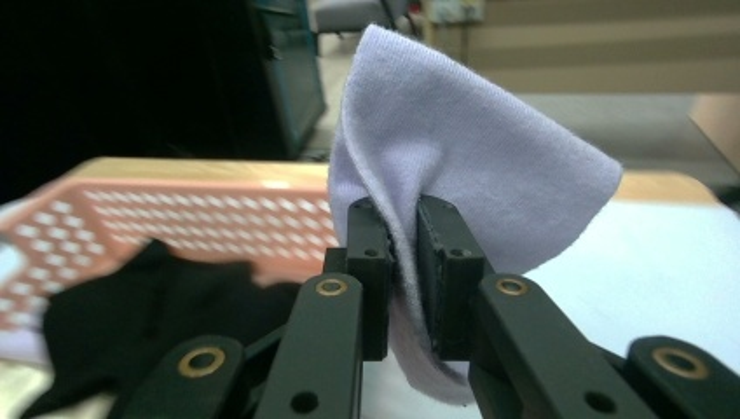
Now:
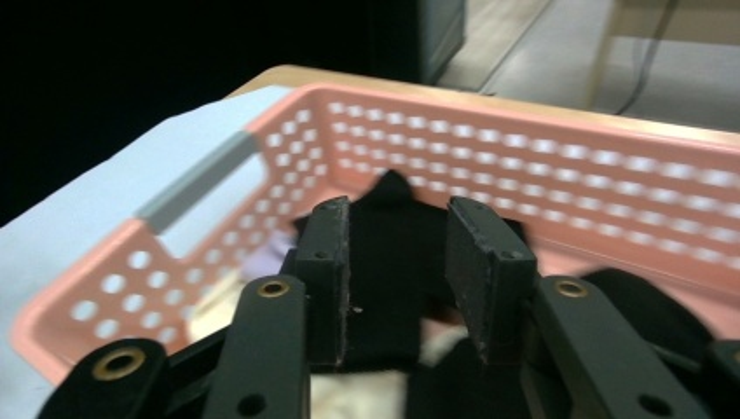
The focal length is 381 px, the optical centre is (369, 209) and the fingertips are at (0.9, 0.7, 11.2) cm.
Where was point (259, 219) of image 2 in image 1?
[18, 299]
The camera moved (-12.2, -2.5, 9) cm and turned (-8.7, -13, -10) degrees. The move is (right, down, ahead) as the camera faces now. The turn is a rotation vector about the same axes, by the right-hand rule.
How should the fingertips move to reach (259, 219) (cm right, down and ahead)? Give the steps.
Same point in image 1: (18, 299)
Lens distortion: small
With the camera's turn undone = (18, 299) rotated by (8.7, 13, 10) degrees = (151, 186)
Disparity in x = 151 - 259 = -108 px
Pixels from centre = 151 - 369 = -218 px
Depth = (focal length * move right - pixels from centre * move ahead) / disparity = (381 * (-12.2) - (-218) * 9) / (-108) = (-4648.2 - (-1962)) / (-108) = -2686.2 / (-108) = 24.9 cm
Right of the camera = (x - centre x) * depth / focal length = (259 - 369) * 24.9 / 381 = -7.2 cm
Down from the camera = (y - centre y) * depth / focal length = (219 - 209) * 24.9 / 381 = 0.7 cm
From the fingertips = (right, down, depth) - fingertips = (-7.2, 0.7, 24.9) - (0.9, 0.7, 11.2) = (-8.1, 0.0, 13.7) cm
Would closing now pinch that exact spot? no
